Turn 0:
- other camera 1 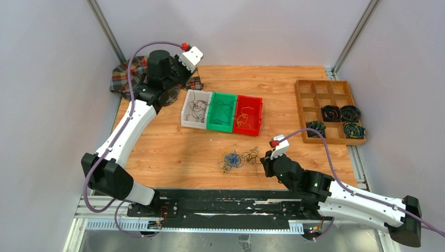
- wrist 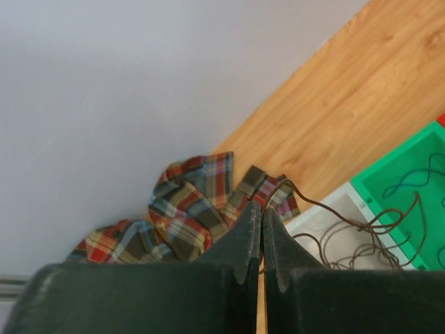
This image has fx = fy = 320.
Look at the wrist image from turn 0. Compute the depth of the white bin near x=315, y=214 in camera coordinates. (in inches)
about 15.1 inches
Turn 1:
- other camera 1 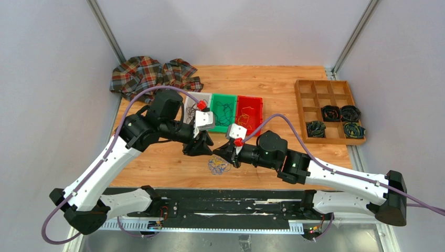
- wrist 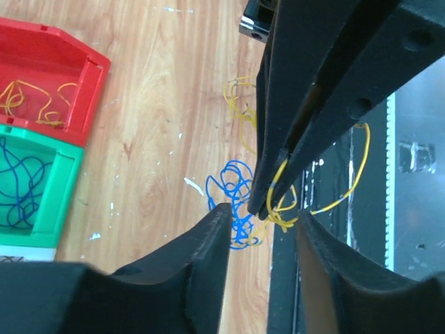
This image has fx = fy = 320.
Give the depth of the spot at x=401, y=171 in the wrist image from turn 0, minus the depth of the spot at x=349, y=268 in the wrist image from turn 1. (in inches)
12.0 inches
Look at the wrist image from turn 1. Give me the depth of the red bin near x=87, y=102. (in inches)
about 16.6 inches
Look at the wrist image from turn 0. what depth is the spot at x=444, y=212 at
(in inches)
about 14.4 inches
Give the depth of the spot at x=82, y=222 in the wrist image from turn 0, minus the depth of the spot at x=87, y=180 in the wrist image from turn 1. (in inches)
5.4 inches
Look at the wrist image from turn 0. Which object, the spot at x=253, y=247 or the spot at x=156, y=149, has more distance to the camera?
the spot at x=156, y=149
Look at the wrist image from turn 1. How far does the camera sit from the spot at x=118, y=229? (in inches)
about 16.8 inches
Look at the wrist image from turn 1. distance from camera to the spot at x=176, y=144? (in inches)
about 17.6 inches
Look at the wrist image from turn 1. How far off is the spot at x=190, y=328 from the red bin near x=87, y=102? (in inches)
about 15.7 inches
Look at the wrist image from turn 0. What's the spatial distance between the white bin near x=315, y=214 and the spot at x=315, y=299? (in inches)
about 14.6 inches
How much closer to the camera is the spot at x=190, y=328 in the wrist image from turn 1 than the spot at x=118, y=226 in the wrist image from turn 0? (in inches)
20.0 inches
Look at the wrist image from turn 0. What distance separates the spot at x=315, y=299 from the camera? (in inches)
about 1.2 inches
